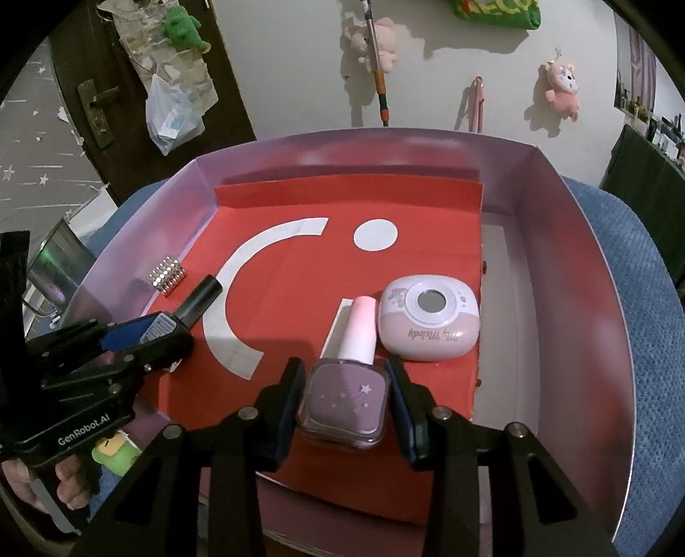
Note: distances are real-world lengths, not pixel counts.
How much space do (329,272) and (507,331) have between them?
12.0cm

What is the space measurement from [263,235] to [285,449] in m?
0.180

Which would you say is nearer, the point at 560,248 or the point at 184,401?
the point at 560,248

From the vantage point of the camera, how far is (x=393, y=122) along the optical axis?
3.075 ft

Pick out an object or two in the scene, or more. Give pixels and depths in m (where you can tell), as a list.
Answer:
- shallow box (600,266)
- pink compact case (428,321): 0.114 m
- mauve nail polish bottle (345,403): 0.093 m

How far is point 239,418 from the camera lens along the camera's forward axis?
7.4cm

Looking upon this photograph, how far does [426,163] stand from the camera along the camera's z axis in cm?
16.8

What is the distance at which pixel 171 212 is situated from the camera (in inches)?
8.21

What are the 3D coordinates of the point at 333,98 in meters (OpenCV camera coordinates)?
(-0.043, -0.871, 0.910)

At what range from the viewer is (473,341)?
112 millimetres

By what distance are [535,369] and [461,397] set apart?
49 mm

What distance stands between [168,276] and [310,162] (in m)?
0.153

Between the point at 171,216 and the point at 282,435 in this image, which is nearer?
the point at 282,435

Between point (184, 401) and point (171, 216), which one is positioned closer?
point (184, 401)

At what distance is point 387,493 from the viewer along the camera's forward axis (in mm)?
93

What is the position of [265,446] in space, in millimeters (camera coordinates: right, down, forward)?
(-24, 45, 68)

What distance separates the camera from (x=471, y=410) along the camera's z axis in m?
0.107

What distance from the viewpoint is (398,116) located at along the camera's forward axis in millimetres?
907
